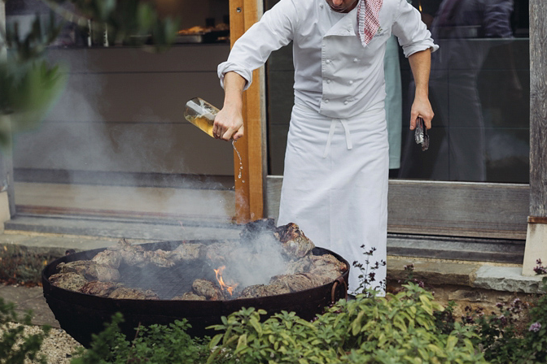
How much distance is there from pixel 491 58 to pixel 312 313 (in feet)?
8.34

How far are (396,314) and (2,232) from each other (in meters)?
3.95

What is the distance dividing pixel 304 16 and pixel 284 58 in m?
1.36

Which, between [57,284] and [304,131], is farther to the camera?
[304,131]

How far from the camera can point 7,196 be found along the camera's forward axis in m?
5.67

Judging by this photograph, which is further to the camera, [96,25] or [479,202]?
[479,202]

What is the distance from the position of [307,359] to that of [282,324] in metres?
0.17

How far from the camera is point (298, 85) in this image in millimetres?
3708

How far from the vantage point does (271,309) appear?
269 centimetres

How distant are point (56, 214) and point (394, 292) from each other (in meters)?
2.88

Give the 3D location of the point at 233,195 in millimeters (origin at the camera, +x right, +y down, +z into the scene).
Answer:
(-328, 109, 6337)

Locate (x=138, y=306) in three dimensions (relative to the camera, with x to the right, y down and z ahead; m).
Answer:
(-0.47, 0.43, 2.71)

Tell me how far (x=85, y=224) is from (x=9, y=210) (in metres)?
0.62

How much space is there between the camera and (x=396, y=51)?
4.76 metres

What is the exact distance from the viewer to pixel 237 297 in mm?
2844

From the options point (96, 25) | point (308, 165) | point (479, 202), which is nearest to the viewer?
point (96, 25)

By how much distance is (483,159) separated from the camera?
4708 millimetres

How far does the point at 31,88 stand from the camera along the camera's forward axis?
113 cm

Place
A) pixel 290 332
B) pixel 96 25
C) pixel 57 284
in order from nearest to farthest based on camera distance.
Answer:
1. pixel 96 25
2. pixel 290 332
3. pixel 57 284

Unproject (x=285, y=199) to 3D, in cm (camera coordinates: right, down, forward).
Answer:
(6, 9, 382)

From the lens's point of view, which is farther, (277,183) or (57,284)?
(277,183)

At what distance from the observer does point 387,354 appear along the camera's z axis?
2.13m

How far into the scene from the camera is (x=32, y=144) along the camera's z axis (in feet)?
25.9
